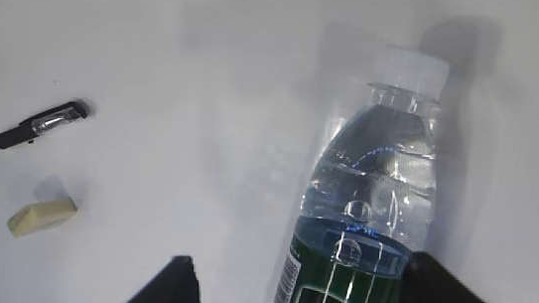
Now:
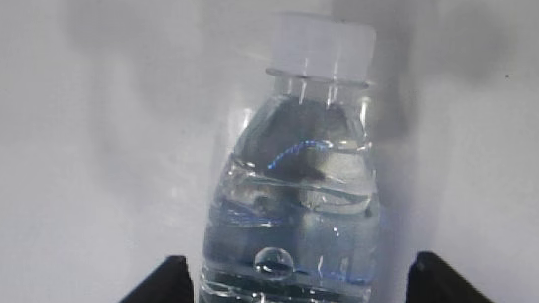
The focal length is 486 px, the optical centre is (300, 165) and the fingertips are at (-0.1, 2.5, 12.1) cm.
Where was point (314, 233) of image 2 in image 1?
[386, 205]
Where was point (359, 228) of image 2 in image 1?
[419, 207]
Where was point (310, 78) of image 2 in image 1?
[400, 90]
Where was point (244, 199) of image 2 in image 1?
[341, 167]
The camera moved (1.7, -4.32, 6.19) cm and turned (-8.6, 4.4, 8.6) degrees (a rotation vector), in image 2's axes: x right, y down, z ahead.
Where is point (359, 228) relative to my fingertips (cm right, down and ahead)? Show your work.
Same point in image 1: (419, 207)
Lens distortion: small
Corrected for the turn = (419, 207) rotated by (8.6, -4.4, -8.6) degrees = (380, 119)
Parallax in y = 119 - 228 = -109 px
Pixels from centre = 119 - 165 = -46 px
Depth = (focal length * move down - pixels from centre * move ahead) / parallax = (486 * (-4.32) - (-46) * 6.19) / (-109) = (-2099.52 - (-284.74)) / (-109) = -1814.78 / (-109) = 16.6 cm
Right of the camera = (x - centre x) * depth / focal length = (359 - 300) * 16.6 / 486 = 2.0 cm
Down from the camera = (y - centre y) * depth / focal length = (228 - 165) * 16.6 / 486 = 2.2 cm
From the fingertips = (right, down, depth) - fingertips = (2.0, 2.2, 16.6) - (-0.1, 2.5, 12.1) = (2.1, -0.3, 4.5) cm
Between the fingers? no
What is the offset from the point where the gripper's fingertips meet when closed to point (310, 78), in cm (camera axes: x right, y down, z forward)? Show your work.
Same point in image 1: (400, 90)
Lens distortion: small
Corrected for the turn = (400, 90) rotated by (8.6, -4.4, -8.6) degrees = (347, 3)
Parallax in y = 3 - 78 = -75 px
Pixels from centre = 3 - 165 = -162 px
Depth = (focal length * move down - pixels from centre * move ahead) / parallax = (486 * (-4.32) - (-162) * 6.19) / (-75) = (-2099.52 - (-1002.78)) / (-75) = -1096.74 / (-75) = 14.6 cm
Right of the camera = (x - centre x) * depth / focal length = (310 - 300) * 14.6 / 486 = 0.3 cm
Down from the camera = (y - centre y) * depth / focal length = (78 - 165) * 14.6 / 486 = -2.6 cm
From the fingertips = (right, down, depth) - fingertips = (0.3, -2.6, 14.6) - (-0.1, 2.5, 12.1) = (0.4, -5.1, 2.5) cm
Between the fingers? no
